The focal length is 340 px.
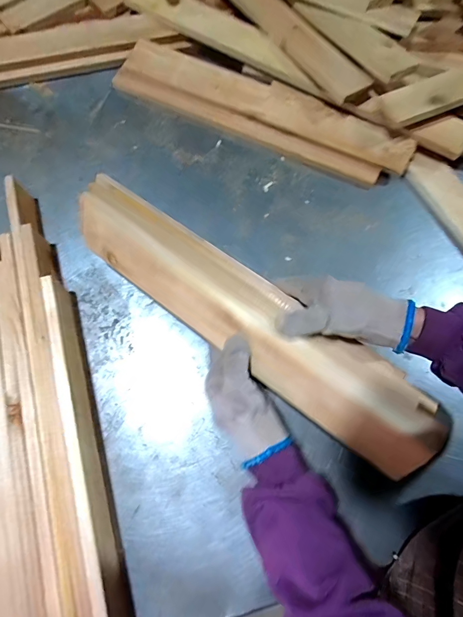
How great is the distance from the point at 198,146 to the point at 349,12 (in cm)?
34.1

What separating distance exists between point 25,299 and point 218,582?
0.434 m

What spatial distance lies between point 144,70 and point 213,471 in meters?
0.662

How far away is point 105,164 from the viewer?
1.910 ft

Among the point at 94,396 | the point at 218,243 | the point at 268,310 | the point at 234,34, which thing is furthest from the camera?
the point at 234,34

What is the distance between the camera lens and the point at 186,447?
0.451m

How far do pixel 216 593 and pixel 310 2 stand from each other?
0.924 meters

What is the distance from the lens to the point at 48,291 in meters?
0.456

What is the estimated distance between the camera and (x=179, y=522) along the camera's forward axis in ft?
1.397

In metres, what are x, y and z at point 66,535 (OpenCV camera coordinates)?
(-0.179, 0.247, 0.368)

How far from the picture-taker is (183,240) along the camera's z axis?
0.446 meters

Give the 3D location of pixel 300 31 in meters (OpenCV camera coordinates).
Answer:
(0.123, -0.490, 0.599)

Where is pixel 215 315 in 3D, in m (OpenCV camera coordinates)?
(-0.017, 0.008, 0.378)

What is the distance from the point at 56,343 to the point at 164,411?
0.551ft

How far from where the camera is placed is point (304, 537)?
11.12 inches

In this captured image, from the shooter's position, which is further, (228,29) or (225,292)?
(228,29)

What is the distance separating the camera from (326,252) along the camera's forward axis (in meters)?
0.544

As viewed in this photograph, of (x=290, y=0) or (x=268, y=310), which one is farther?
(x=290, y=0)

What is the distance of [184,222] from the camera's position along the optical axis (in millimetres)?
554

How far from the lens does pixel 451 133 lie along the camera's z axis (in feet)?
1.767

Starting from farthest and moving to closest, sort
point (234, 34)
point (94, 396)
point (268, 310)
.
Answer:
point (234, 34)
point (94, 396)
point (268, 310)

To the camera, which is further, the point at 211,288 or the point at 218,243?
the point at 218,243

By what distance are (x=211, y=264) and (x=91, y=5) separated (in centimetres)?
61.9
